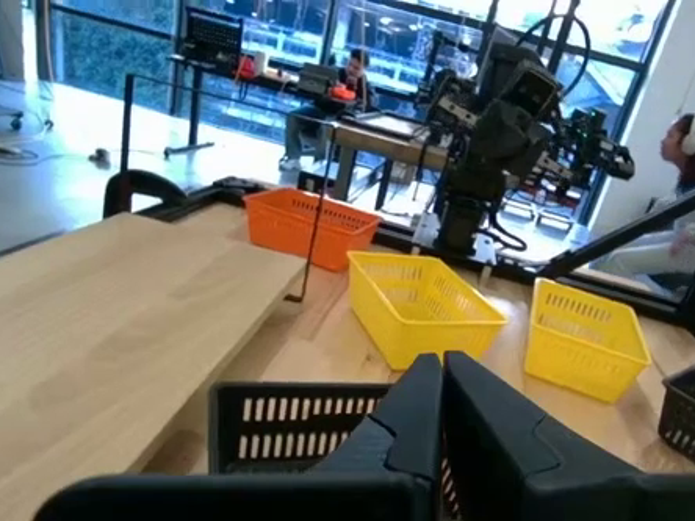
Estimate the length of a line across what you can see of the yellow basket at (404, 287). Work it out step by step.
True size ≈ 13.9 cm
Edges: (354, 311), (496, 311)
Apparent size = 496 - 354 = 142 px
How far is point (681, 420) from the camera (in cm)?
43.3
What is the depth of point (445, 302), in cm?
54.8
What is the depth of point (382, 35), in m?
3.262
